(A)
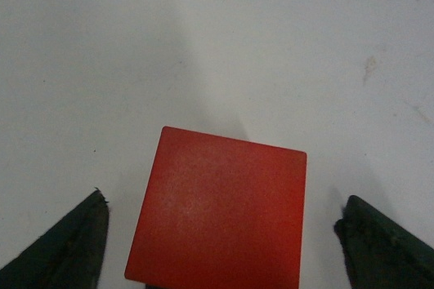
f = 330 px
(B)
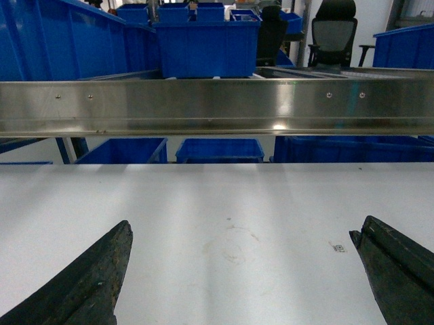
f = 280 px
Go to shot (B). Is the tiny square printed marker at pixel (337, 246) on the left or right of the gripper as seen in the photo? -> Right.
